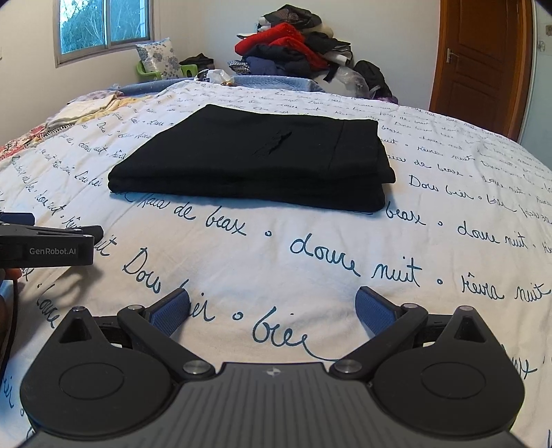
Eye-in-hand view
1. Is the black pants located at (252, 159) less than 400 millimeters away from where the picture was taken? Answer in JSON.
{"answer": true}
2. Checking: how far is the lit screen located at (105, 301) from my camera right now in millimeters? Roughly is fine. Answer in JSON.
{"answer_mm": null}
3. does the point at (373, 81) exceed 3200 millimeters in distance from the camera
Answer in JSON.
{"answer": false}
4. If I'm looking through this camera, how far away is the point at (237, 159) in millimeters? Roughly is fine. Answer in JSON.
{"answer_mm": 221}
